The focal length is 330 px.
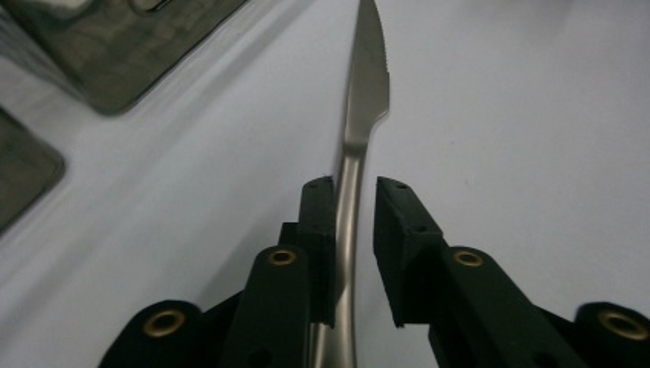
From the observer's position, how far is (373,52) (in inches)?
7.11

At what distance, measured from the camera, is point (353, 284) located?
0.399 ft

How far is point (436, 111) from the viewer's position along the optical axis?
168mm

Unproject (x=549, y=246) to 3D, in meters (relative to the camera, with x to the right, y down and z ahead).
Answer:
(0.097, 0.027, 0.143)

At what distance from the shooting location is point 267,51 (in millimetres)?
175

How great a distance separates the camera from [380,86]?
0.561 feet

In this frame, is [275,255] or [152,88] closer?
[275,255]

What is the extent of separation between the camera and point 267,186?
144mm

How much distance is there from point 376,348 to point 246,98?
4.87 inches

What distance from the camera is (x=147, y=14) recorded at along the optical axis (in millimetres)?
137

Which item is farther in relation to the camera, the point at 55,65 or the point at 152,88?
the point at 152,88

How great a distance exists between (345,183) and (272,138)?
4.0 cm

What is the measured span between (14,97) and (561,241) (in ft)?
0.837

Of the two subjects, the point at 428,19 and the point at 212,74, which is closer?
the point at 212,74

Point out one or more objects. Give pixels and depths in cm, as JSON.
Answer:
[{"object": "handle", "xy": [351, 190], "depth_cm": 14.1}]

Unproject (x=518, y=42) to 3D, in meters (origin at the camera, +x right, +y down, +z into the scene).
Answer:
(0.113, -0.083, 0.193)

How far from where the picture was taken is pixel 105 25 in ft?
0.404

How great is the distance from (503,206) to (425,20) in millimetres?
118
